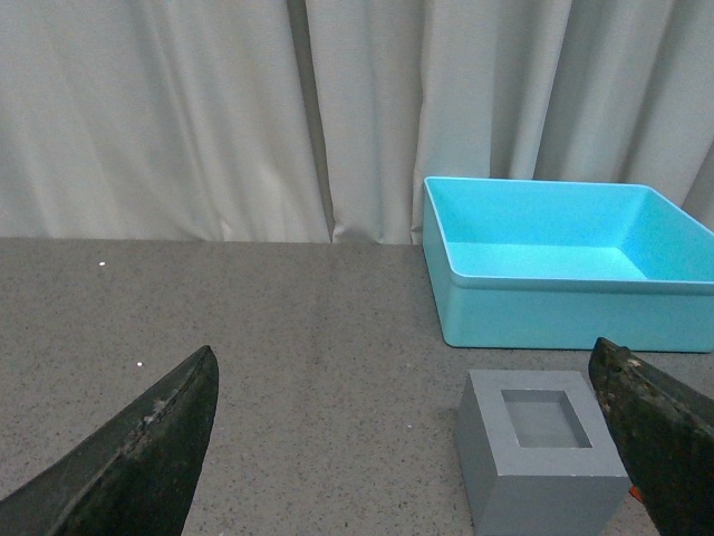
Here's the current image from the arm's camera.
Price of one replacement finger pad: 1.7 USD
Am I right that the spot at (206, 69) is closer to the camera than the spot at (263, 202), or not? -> yes
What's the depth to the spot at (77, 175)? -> 60.3 centimetres
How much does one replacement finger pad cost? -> One replacement finger pad costs 1.7 USD.
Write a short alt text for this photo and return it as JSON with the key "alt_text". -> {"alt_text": "View between two dark gripper fingers of a tabletop with an open bin and a block, in front of curtains"}
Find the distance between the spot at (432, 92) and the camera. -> 53.6 centimetres
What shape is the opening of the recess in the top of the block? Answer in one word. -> Square
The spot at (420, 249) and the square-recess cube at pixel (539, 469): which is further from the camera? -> the spot at (420, 249)
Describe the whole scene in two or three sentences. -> A turquoise open container and a grey block with a recess in its top sit on the right side of a speckled grey-brown surface. Pale curtains hang behind, and two dark gripper fingers reach in from the lower left and right. A small bit of something reddish-orange shows near the right finger.
